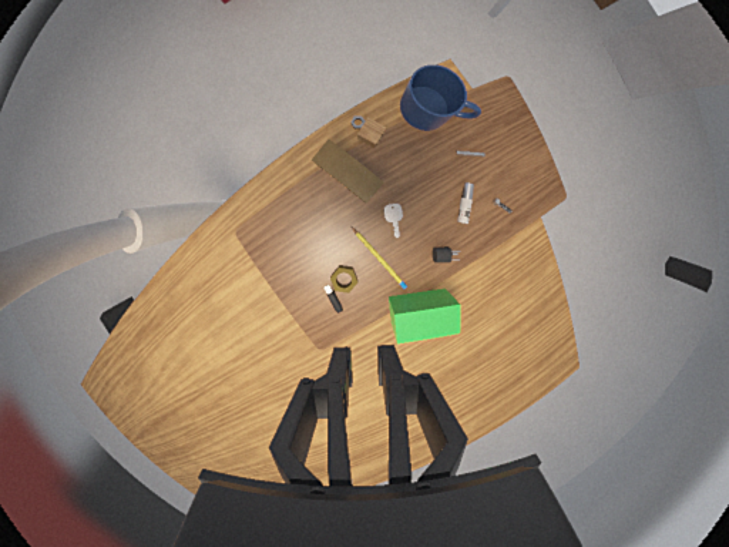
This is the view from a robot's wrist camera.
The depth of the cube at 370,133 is 349 mm.
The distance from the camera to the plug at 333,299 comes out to 434 mm.
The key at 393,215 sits 410 mm from the camera.
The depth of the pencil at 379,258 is 424 mm.
